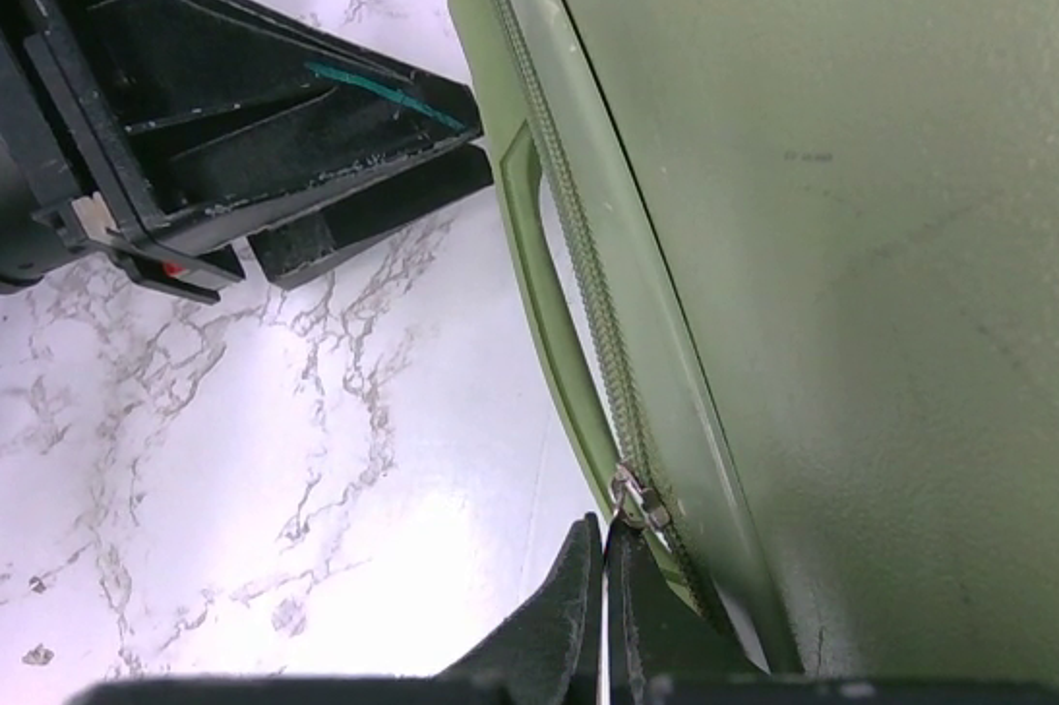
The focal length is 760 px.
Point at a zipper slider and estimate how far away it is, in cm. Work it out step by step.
Position in the image: (651, 512)
Opposite edges: (610, 482), (658, 530)
Size in the image = sqrt((658 - 610)**2 + (530 - 482)**2) = 68 px
Physical size ~ 1.3 cm
Depth = focal length * physical size / size in the image = 760 * 1.3 / 68 = 14.5 cm
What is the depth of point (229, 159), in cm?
18.4
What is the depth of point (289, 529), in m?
0.27
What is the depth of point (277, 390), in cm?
27.4
